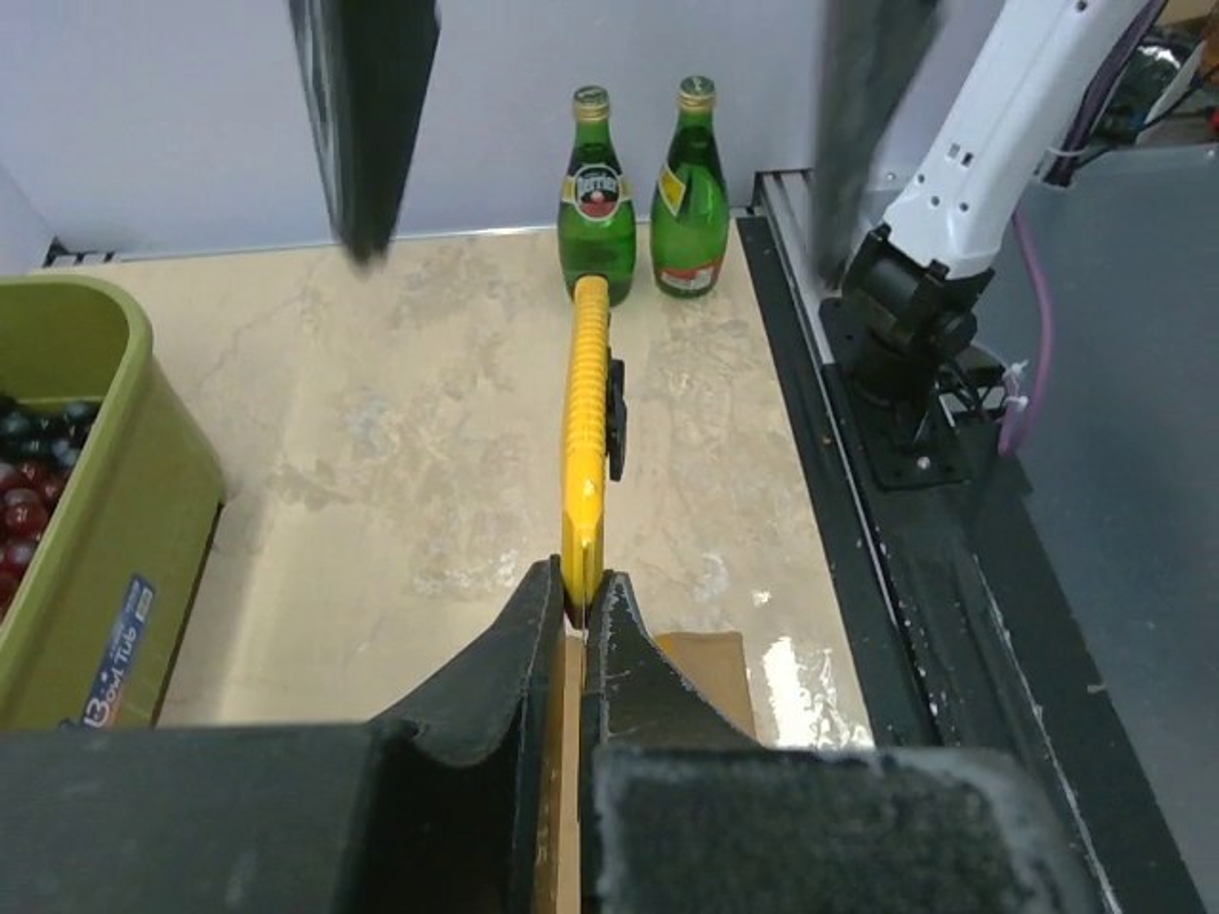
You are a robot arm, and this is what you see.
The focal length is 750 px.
**From this photo, how wide is the green bottle near (692, 195)? Answer in centimeters. Return JSON.**
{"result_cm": 5.5}

**Estimate how far the green bottle near (692, 195) lies from the yellow utility knife near (595, 408) in the physical scene. Answer in centimeters. Return JSON.**
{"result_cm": 49.4}

**which one closer to camera, the green bottle near (692, 195) or the yellow utility knife near (595, 408)? Return JSON.**
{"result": "yellow utility knife"}

**Actual length of the green bottle near (692, 195), please. Answer in centimeters. Return JSON.**
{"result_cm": 18.3}

